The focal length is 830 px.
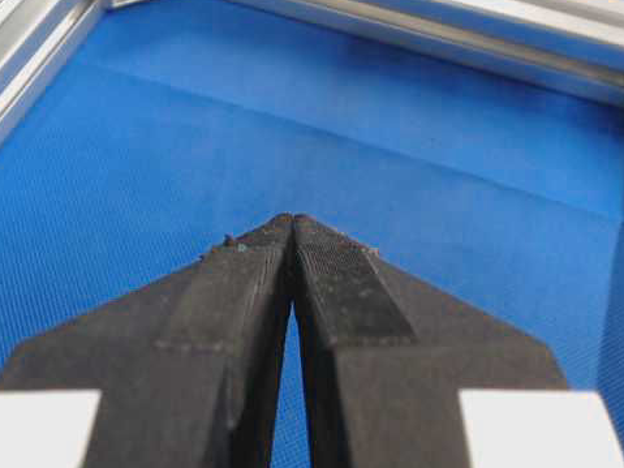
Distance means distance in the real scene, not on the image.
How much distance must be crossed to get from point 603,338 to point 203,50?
0.603 ft

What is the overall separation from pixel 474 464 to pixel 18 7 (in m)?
0.293

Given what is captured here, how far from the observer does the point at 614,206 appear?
296 mm

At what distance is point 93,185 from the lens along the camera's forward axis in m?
0.283

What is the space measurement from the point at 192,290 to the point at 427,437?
0.135 feet

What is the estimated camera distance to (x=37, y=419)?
66 millimetres

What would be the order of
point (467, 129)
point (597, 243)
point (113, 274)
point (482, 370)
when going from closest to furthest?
point (482, 370)
point (113, 274)
point (597, 243)
point (467, 129)

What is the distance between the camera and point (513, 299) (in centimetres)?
26.9

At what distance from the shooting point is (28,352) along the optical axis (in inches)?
2.95

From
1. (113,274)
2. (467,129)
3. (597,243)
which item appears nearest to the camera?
(113,274)

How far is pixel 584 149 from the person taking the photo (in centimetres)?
31.2

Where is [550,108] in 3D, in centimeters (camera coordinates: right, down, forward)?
(9.3, -4.9, 32.4)

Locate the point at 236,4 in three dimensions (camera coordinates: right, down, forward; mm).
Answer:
(-32, -98, 349)

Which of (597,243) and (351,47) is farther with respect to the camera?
(351,47)

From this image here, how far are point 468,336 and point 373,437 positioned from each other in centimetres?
1.9

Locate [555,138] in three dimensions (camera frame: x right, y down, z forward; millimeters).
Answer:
(92, -36, 315)

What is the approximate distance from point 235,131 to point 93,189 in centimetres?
5.6

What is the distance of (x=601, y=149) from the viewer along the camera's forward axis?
313mm

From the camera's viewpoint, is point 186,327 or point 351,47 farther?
point 351,47

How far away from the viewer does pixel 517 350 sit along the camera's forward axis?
0.249ft

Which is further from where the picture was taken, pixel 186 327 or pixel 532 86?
pixel 532 86

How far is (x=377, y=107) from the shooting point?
317mm

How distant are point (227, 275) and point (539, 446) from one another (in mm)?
52
